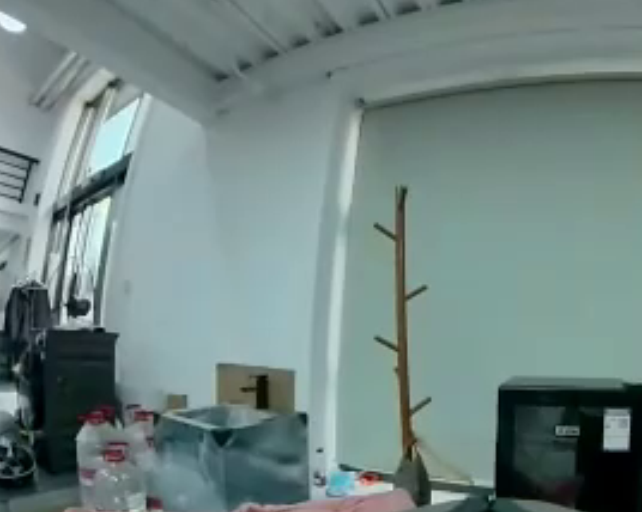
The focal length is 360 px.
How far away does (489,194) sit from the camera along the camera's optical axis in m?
1.638

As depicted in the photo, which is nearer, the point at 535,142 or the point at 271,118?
the point at 535,142

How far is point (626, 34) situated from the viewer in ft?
4.088

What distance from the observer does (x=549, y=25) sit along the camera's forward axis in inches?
56.78

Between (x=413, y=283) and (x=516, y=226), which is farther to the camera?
(x=413, y=283)

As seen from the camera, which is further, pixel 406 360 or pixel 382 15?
pixel 382 15

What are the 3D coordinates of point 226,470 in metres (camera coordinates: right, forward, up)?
(-0.407, 1.292, -0.767)

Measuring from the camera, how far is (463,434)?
141.8cm

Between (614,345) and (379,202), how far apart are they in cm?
140.5

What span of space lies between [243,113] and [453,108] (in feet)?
4.735

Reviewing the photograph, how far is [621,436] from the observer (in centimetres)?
56.2

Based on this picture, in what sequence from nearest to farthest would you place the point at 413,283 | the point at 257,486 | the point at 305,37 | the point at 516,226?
1. the point at 257,486
2. the point at 516,226
3. the point at 413,283
4. the point at 305,37

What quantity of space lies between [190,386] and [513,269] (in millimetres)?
2017

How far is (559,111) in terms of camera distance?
1540 mm

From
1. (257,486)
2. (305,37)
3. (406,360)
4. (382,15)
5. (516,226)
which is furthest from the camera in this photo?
(305,37)

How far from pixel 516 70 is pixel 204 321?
225.7cm

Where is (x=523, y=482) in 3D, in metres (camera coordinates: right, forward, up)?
(0.457, 0.676, -0.561)

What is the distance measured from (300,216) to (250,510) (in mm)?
1599

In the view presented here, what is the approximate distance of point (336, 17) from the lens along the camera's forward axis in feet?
6.789

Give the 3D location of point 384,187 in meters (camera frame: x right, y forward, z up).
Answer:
(0.330, 2.013, 0.378)

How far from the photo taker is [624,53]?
1.282 metres

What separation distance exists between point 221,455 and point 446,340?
3.495 feet

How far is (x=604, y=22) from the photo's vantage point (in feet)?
4.192
